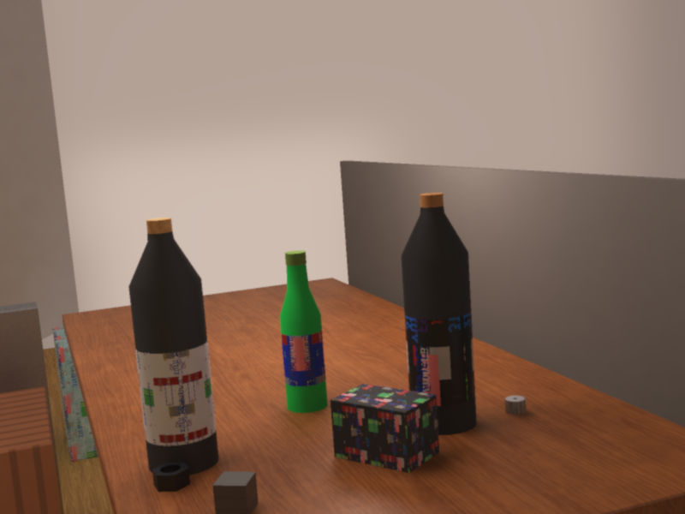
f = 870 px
Tell me which of the box near column 385, row 427 and the bottle near column 302, row 341 is more distant from the lens.
The bottle.
From where the camera is, is the point at column 474, row 354 the more distant one compared to the gear near column 515, row 404?
Yes.
what depth is the nut near column 171, row 476 at
Report lengths in inches. No need to be exact.
40 in.
Estimate the camera's range to the point at column 192, row 283. Report lengths in inches. No need to be exact.
41 in.
Depth estimate for the point at column 513, row 411, please. Report lengths in inches. No need to be exact.
47 in.
Find out if the point at column 145, row 396 is farther than 90 in from the camera
No.
